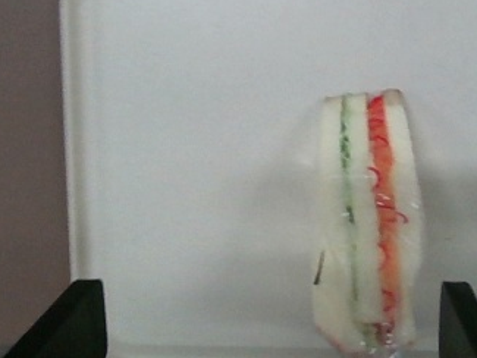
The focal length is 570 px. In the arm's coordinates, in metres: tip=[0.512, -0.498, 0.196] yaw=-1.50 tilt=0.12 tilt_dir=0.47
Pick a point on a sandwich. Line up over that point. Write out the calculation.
Sandwich: pixel (364, 223)
Going straight down, the gripper lands at: (311, 175)
Error right in the picture ~ 0.030 m
Error up in the picture ~ -0.016 m
Picture right, in the arm's axes = (cos(yaw), sin(yaw)) = (cos(-1.50), sin(-1.50)) = (0.071, -0.997)
Picture up, in the arm's axes = (-sin(yaw), cos(yaw)) = (0.997, 0.071)
Move = error right * picture right + error up * picture up = 0.030 * (0.071, -0.997) + (-0.016) * (0.997, 0.071) = (-0.014, -0.031) m
Target = tip + move = (0.512, -0.498) + (-0.014, -0.031) = (0.498, -0.529) m
Distance to move = sqrt((-0.014)**2 + (-0.031)**2) = 0.034 m
Already lined up (within 0.02 m)? 0.034 >= 0.02, so no
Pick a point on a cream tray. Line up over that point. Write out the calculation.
Cream tray: pixel (184, 101)
Going straight down, the gripper lands at: (311, 175)
Error right in the picture ~ -0.077 m
Error up in the picture ~ 0.046 m
Picture right, in the arm's axes = (cos(yaw), sin(yaw)) = (cos(-1.50), sin(-1.50)) = (0.071, -0.997)
Picture up, in the arm's axes = (-sin(yaw), cos(yaw)) = (0.997, 0.071)
Move = error right * picture right + error up * picture up = -0.077 * (0.071, -0.997) + 0.046 * (0.997, 0.071) = (0.040, 0.080) m
Target = tip + move = (0.512, -0.498) + (0.040, 0.080) = (0.552, -0.418) m
Distance to move = sqrt(0.040**2 + 0.080**2) = 0.089 m
Already lined up (within 0.02 m)? 0.089 >= 0.02, so no
